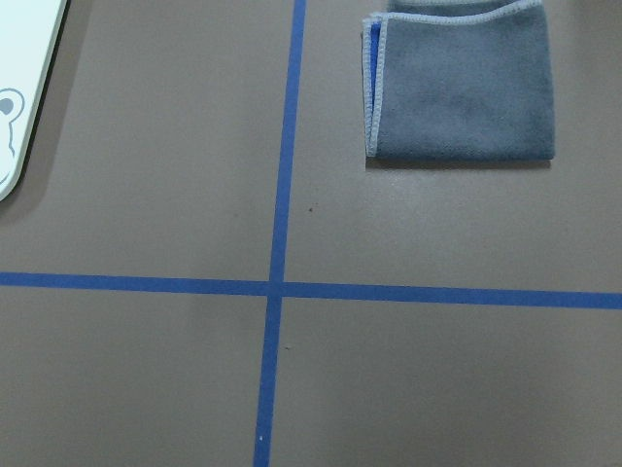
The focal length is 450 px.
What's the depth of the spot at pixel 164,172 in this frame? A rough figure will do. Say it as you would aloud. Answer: Thirty-four centimetres.
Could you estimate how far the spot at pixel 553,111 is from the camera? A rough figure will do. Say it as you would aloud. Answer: Thirty centimetres.
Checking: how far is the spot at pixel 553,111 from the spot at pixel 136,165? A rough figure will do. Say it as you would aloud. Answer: Thirty centimetres.
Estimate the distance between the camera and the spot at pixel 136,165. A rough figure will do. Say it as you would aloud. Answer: Thirty-four centimetres.
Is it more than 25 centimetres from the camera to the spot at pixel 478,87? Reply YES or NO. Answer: YES.
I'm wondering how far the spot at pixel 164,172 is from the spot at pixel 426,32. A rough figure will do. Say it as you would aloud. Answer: Twenty-two centimetres.
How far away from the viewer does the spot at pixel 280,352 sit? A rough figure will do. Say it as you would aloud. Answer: Twenty-nine centimetres.
